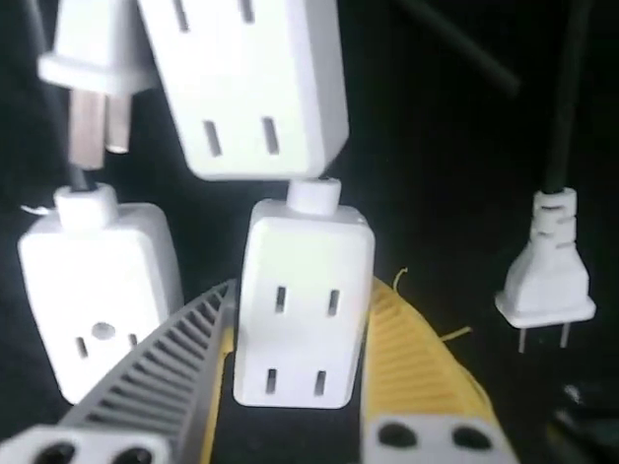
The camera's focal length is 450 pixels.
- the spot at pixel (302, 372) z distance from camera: 11.1 centimetres
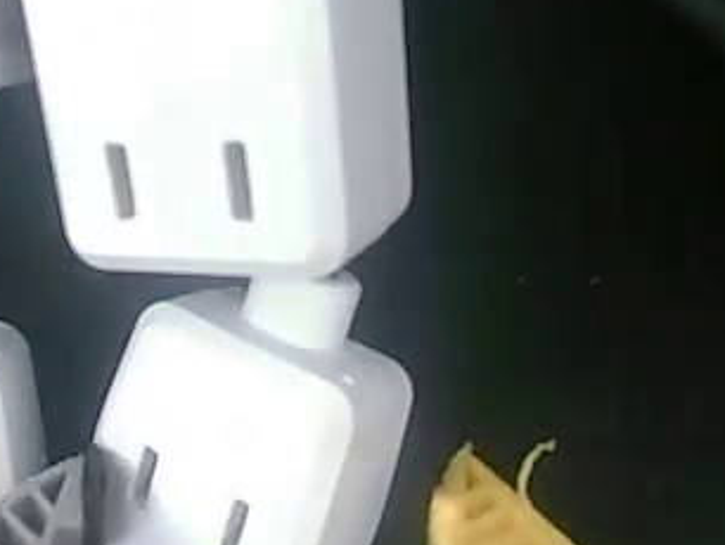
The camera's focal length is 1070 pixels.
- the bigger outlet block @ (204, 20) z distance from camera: 8.6 centimetres
